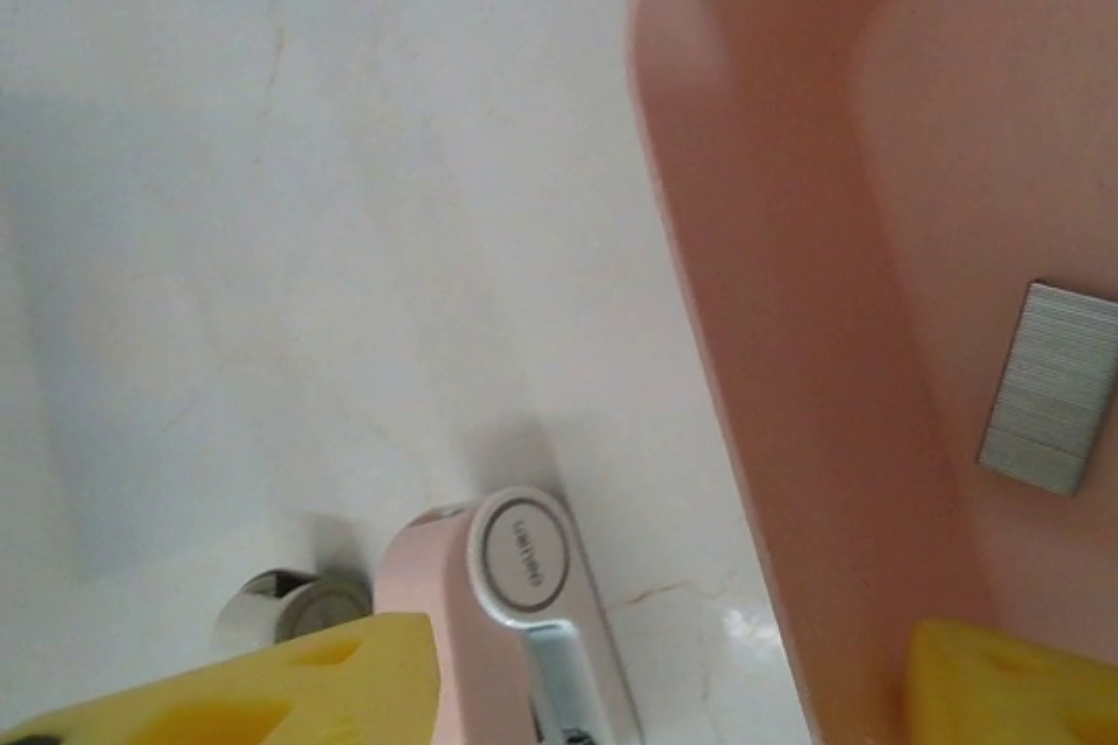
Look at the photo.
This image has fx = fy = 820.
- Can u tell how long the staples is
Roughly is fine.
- Maybe 1 inch.
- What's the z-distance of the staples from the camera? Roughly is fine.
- Depth: 4 inches.
